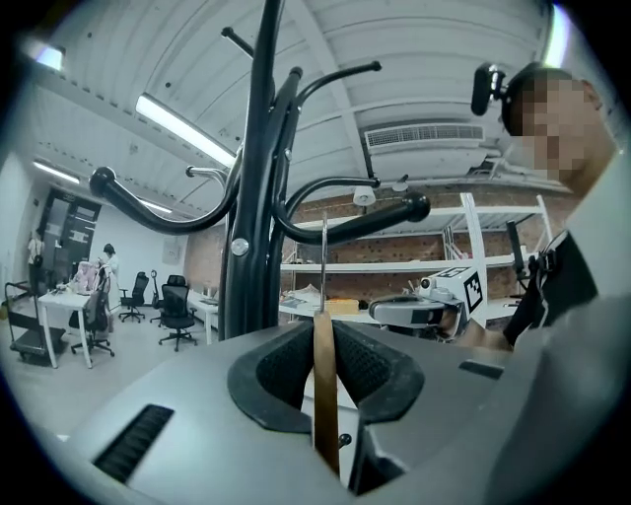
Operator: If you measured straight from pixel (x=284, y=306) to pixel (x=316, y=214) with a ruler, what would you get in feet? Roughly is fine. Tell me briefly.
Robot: Close to 5ft.
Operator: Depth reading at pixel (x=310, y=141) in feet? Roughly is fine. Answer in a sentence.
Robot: Pixel (x=310, y=141) sits about 5ft away.
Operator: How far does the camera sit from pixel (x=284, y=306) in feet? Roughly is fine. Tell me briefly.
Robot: Roughly 5ft.
